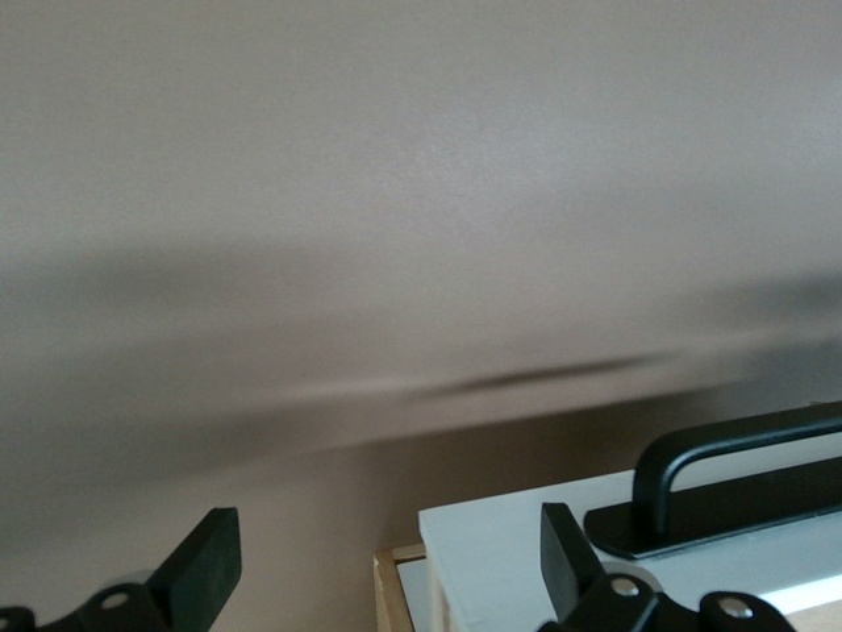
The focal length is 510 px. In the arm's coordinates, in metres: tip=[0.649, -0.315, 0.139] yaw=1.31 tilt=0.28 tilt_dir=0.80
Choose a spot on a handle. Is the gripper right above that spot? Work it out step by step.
Handle: at (679, 448)
Where the gripper would land: (346, 371)
Error right in the image ≈ 0.110 m
Error up in the image ≈ 0.007 m (as if seen from straight overhead; perspective puts the point's pixel below the landing spot)
Image right, in the arm's axes = (cos(yaw), sin(yaw)) = (cos(1.31), sin(1.31)) = (0.258, 0.966)
Image up, in the arm's axes = (-sin(yaw), cos(yaw)) = (-0.966, 0.258)
Move = error right * image right + error up * image up = 0.110 * (0.258, 0.966) + 0.007 * (-0.966, 0.258) = (0.022, 0.108) m
Goal = tip + move = (0.649, -0.315) + (0.022, 0.108) = (0.671, -0.207) m
Distance to move = sqrt(0.022^2 + 0.108^2) = 0.110 m
Lined up (within 0.02 m)? 0.110 >= 0.02, so no
